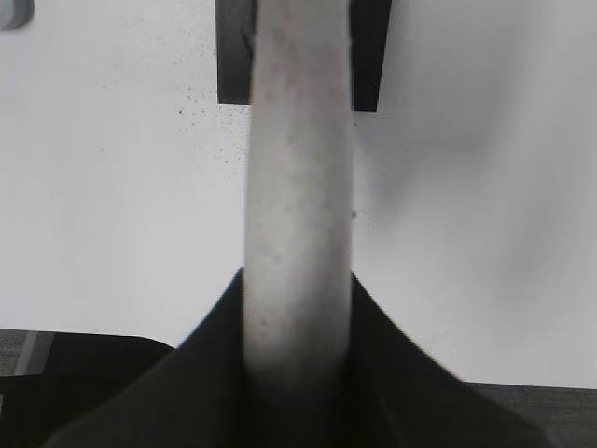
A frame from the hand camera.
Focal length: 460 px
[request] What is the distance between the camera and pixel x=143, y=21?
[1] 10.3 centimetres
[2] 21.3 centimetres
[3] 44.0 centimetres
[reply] [2]
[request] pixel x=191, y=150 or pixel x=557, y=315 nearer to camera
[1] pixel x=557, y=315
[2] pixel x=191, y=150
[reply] [2]
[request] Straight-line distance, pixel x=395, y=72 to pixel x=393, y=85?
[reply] 0.6 centimetres.
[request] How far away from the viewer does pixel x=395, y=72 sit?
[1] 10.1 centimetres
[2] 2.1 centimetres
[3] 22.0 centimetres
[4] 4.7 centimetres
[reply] [3]
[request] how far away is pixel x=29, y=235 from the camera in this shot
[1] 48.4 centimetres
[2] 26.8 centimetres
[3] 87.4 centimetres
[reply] [2]
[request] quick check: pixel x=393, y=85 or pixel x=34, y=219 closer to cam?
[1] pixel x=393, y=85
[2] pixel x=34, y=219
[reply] [1]
